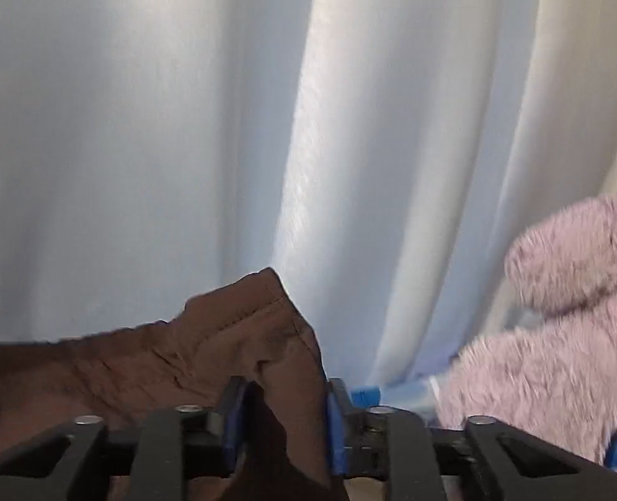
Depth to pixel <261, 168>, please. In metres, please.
I'd estimate 0.286 metres.

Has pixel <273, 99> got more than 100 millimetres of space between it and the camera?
yes

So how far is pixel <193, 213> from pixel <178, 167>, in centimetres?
roughly 3.2 centimetres

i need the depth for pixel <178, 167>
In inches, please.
It's about 10.4 inches away.

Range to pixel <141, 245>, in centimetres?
Around 28.1 centimetres.

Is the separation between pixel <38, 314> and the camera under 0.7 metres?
yes

